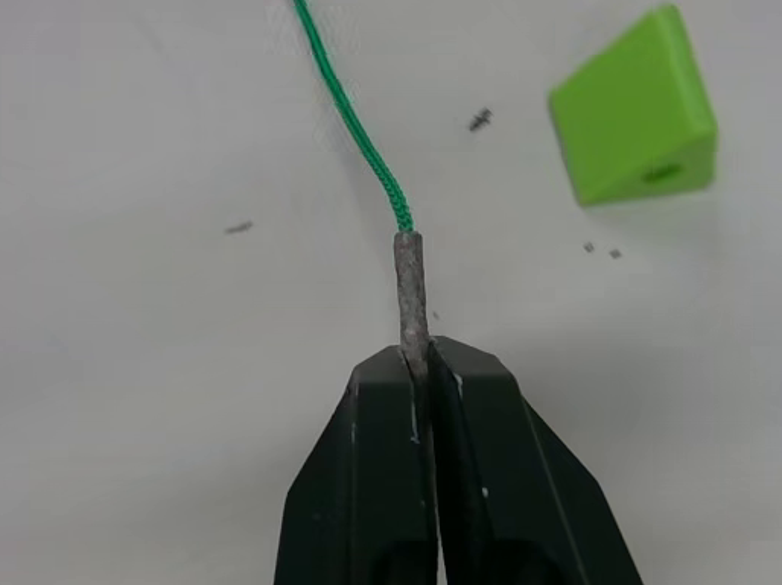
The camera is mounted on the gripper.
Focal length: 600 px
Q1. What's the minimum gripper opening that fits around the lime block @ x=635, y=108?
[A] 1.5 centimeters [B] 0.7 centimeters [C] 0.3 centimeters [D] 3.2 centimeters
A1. D

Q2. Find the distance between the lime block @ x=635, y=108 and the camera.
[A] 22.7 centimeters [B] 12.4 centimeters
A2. B

